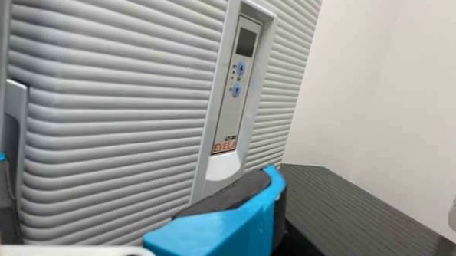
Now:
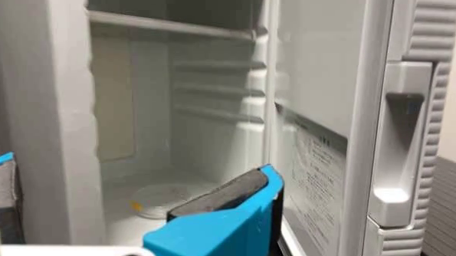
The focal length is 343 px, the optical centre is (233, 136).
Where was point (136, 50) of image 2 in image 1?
hidden
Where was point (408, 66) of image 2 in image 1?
out of view
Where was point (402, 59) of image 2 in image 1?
out of view
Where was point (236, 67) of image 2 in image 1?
hidden
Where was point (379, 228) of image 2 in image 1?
out of view
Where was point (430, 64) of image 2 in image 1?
out of view
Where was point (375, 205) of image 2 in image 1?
out of view
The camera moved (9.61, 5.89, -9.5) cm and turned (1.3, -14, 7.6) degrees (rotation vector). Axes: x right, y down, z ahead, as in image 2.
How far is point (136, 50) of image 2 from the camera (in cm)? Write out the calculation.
In image 1: hidden, so can't triangulate
Depth ≈ 66.5 cm
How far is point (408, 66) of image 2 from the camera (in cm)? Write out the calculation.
In image 1: out of view, so can't triangulate
Depth ≈ 18.4 cm
